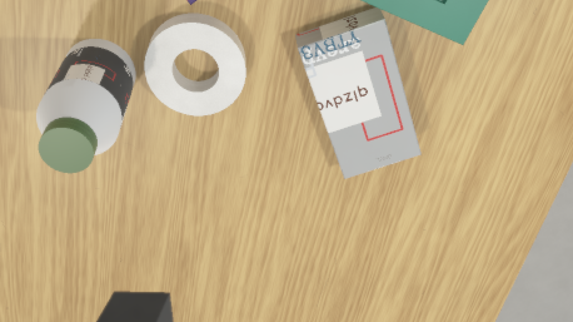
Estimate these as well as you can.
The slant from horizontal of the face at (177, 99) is 0°.
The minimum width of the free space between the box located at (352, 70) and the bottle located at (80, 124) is 11.6 centimeters.
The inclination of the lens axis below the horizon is 59°.
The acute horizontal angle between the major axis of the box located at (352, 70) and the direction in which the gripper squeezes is 73°.
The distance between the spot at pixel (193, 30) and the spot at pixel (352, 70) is 11.1 centimeters.
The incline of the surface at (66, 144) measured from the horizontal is 0°.
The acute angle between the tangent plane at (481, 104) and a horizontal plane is 0°.
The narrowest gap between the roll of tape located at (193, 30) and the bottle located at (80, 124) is 1.0 centimeters.
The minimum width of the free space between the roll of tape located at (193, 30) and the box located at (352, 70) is 3.8 centimeters.
